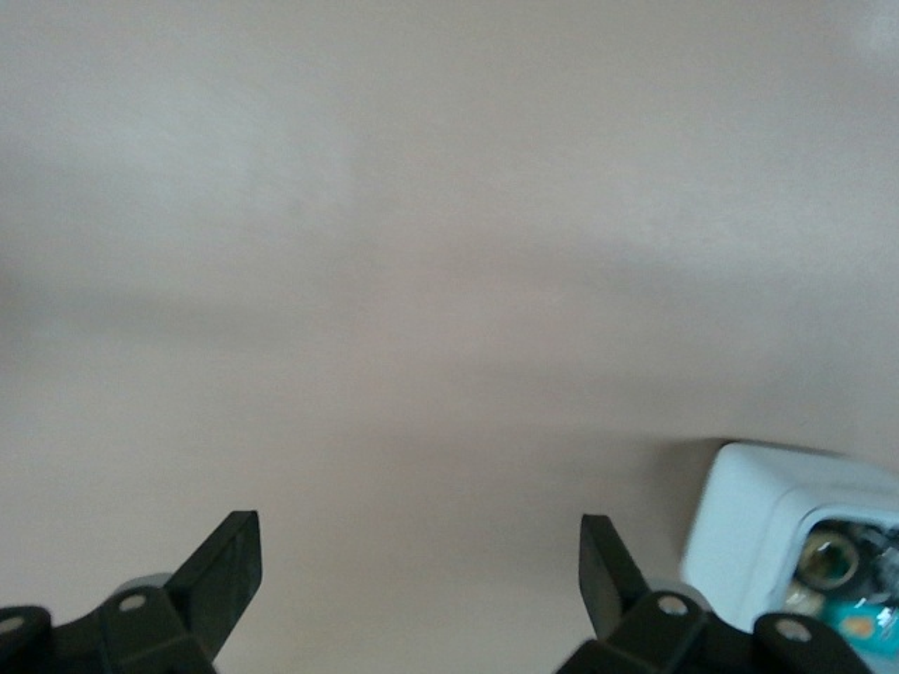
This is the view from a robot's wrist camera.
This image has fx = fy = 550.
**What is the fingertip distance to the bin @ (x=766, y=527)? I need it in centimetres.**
Approximately 32.8 centimetres.

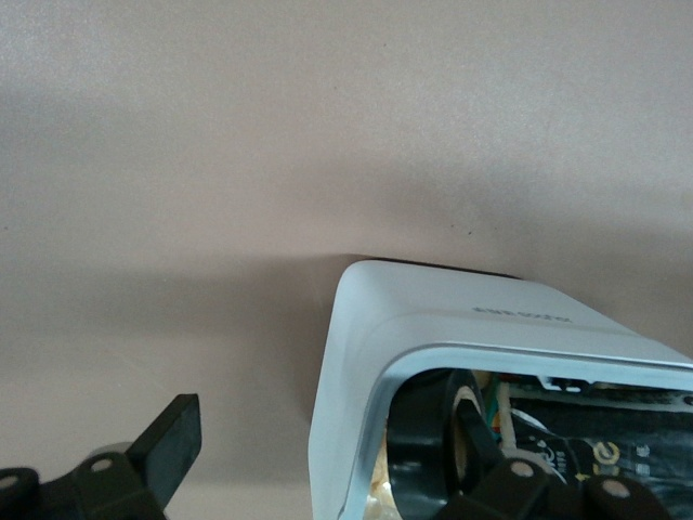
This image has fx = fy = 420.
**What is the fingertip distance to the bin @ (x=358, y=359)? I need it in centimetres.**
Approximately 2.9 centimetres.

